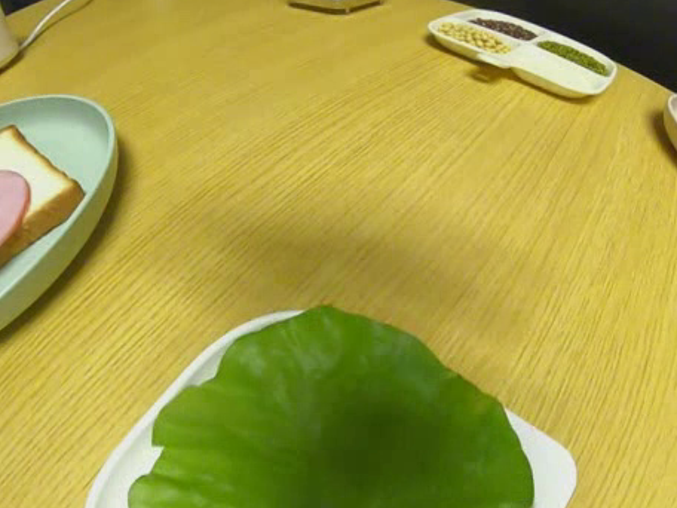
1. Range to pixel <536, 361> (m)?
0.189
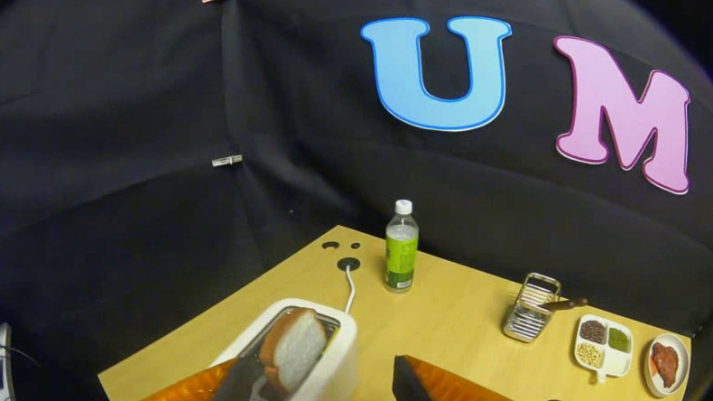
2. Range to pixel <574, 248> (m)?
0.516
